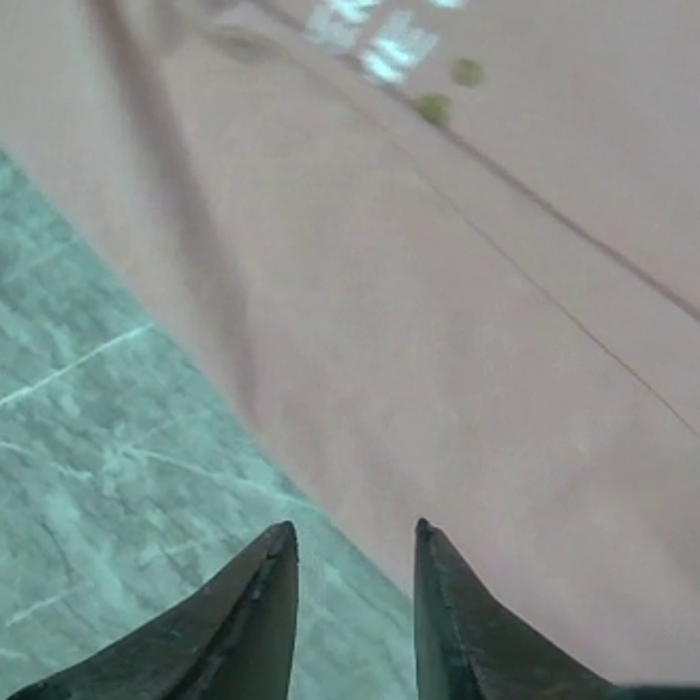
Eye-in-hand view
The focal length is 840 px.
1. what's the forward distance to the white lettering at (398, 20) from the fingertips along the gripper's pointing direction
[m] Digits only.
0.166
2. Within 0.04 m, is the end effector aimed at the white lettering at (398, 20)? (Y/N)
Y
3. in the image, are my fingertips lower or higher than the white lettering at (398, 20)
lower
